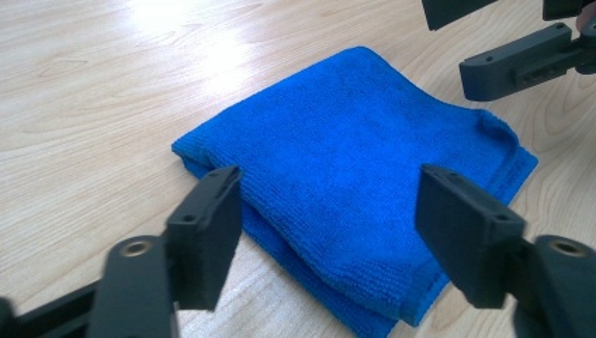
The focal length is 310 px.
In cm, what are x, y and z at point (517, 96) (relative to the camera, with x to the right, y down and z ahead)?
(18.4, -6.1, 25.3)

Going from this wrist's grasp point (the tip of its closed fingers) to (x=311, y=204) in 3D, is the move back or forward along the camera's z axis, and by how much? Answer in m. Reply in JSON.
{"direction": "forward", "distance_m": 0.034}

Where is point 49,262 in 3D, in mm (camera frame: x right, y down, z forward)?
(-113, 43, 138)

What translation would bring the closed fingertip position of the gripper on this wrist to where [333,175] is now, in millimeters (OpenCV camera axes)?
(9, -4, 50)

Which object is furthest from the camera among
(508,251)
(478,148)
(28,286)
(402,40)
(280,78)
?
(402,40)

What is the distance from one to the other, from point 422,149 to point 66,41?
28.1cm

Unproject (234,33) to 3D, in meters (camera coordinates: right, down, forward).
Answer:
(-0.058, -0.121, 0.271)

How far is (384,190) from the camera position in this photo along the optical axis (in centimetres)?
16.2

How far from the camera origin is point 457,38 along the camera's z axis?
30.5cm

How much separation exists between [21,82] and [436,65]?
321 millimetres

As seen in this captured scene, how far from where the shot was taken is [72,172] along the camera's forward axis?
16.8 cm

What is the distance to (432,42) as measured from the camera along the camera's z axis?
294mm

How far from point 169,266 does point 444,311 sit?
0.131 meters

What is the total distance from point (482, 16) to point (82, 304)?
430 millimetres

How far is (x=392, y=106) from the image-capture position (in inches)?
7.93

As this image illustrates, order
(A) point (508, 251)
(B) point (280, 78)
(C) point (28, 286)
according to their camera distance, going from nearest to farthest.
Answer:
(A) point (508, 251), (C) point (28, 286), (B) point (280, 78)

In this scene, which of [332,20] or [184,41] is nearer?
[184,41]

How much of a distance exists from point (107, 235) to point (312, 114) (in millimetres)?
128

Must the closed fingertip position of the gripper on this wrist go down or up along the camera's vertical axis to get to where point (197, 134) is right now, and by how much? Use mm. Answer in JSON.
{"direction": "up", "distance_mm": 26}

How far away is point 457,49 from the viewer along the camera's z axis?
0.956 ft

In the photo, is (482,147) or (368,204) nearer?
(368,204)

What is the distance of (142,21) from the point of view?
0.883 ft

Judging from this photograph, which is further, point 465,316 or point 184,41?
point 184,41

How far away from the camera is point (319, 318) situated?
134 millimetres

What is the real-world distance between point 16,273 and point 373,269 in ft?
0.511

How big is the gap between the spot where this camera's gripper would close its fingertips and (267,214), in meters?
0.040

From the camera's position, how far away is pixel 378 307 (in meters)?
0.119
